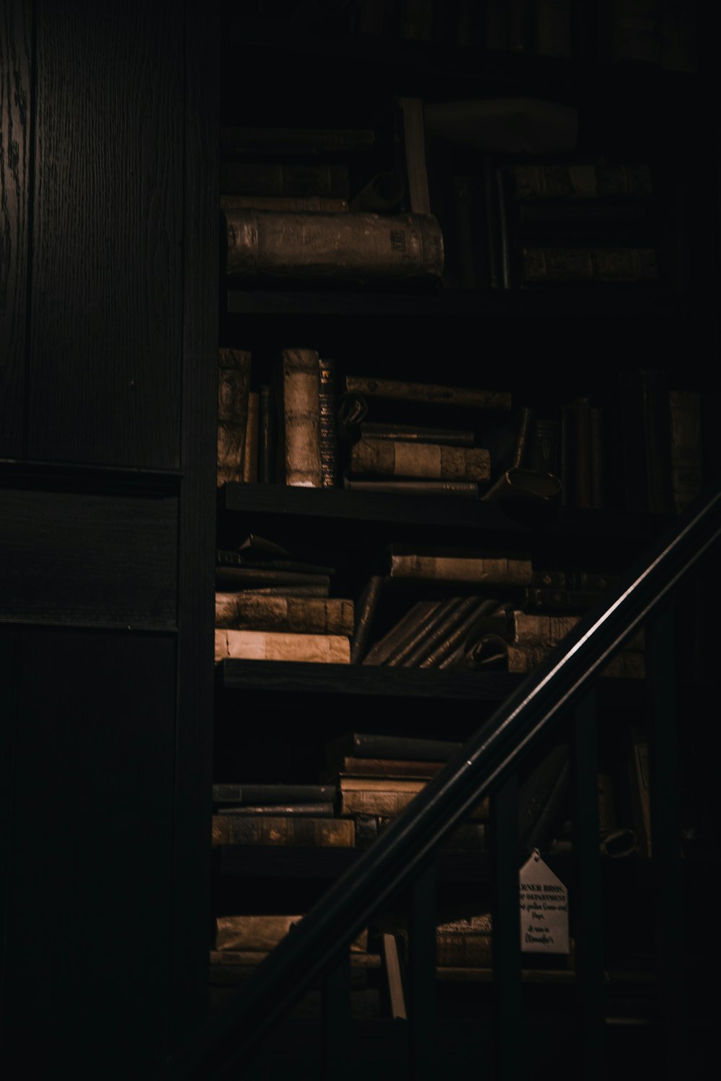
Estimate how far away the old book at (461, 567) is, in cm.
250.2
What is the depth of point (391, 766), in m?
2.354
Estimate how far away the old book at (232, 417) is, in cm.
243.9
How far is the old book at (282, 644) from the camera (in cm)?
234.4
